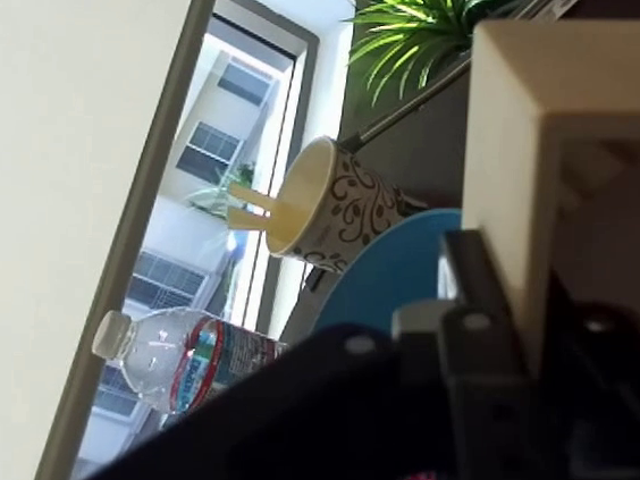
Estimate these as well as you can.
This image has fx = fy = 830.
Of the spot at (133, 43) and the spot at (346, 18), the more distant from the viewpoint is the spot at (346, 18).
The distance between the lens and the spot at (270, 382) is 0.1m.
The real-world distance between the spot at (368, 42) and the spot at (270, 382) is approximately 1.8m.
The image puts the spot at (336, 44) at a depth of 2.1m.
